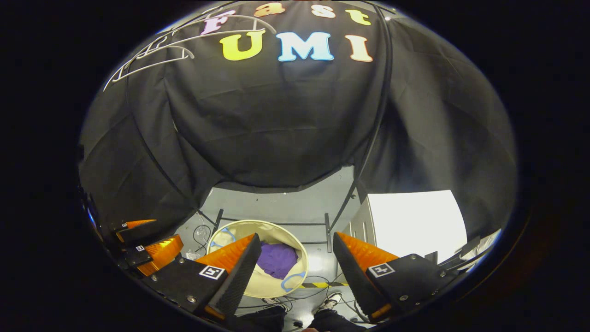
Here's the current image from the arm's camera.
Q1. How far does pixel (309, 141) sit from pixel (306, 167) (metres)?
A1. 0.271

Q2. Does pixel (326, 195) appear closer to the camera than pixel (294, 135) in this picture?
A2. no

Q3. Depth estimate for pixel (309, 141), please. (in metres)
A3. 1.044

Q4. Checking: how far is pixel (416, 214) from my camera right now (metres)?
A4. 0.401

Q5. How far back from the lens is pixel (217, 223) (metres)?
A5. 0.997

